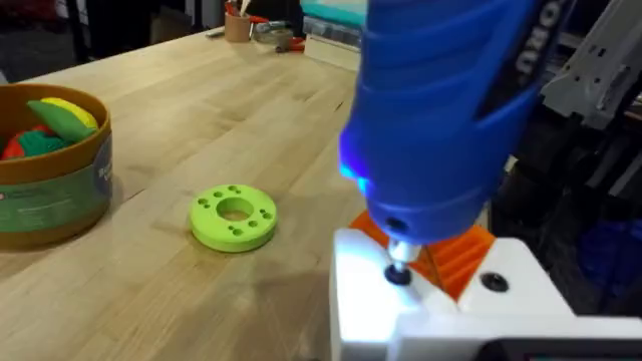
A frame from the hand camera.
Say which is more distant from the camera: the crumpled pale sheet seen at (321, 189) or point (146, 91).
I'd need a view that shows the crumpled pale sheet, and this one doesn't.
